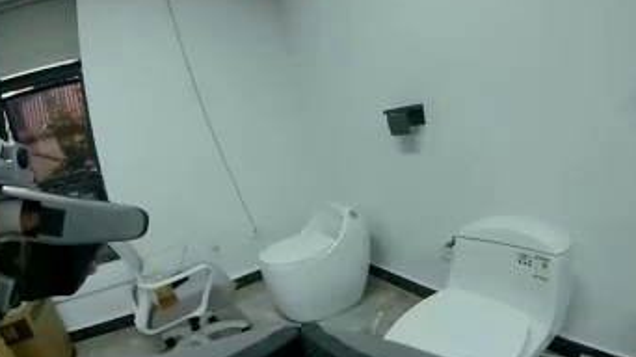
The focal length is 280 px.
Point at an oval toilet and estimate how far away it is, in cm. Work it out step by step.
Position in the image: (320, 261)
Edges: (272, 303), (369, 234)
Span in pixels = sqrt((369 - 272)**2 + (303 - 234)**2) = 119 px
True span ~ 67.6 cm
Distance = focal length * true span / span in pixels = 280 * 67.6 / 119 = 159.1 cm
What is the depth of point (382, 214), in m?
1.716
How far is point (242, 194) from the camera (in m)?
2.057
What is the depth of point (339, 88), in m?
1.760
